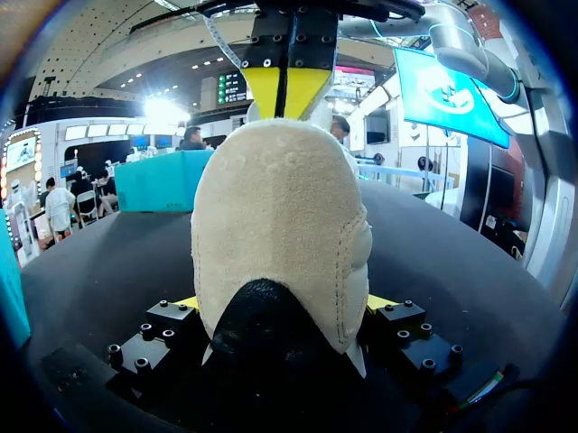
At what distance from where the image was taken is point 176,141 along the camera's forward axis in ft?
17.957

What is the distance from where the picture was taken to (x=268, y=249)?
0.056 metres

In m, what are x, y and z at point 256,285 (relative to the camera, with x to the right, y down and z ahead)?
(-0.009, 0.019, 0.055)

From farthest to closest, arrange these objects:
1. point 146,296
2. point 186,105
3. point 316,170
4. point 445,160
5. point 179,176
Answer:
point 186,105 → point 445,160 → point 179,176 → point 146,296 → point 316,170

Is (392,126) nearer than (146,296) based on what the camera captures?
No

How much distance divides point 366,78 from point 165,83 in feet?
21.218

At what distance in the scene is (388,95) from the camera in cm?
377.7

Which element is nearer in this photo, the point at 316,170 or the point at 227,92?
the point at 316,170

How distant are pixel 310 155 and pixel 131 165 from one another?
1.757 feet

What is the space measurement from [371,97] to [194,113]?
6.031m

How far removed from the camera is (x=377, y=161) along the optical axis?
4.482 meters

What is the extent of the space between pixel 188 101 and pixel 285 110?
7.512 m

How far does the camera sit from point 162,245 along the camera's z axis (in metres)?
0.237

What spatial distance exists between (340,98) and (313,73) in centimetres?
660.0

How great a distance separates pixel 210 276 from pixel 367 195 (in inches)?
22.02

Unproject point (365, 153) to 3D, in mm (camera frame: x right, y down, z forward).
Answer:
(2271, -1953, 4988)

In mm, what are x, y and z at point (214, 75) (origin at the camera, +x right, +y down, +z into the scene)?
(-2631, -5284, 5058)

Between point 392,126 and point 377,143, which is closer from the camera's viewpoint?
point 392,126

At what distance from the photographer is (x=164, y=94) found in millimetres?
4315

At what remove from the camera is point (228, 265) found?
0.058 m

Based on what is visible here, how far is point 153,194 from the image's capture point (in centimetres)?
38.4

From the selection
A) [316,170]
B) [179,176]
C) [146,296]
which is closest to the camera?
[316,170]

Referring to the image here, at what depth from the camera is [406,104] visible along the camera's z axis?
0.965 meters
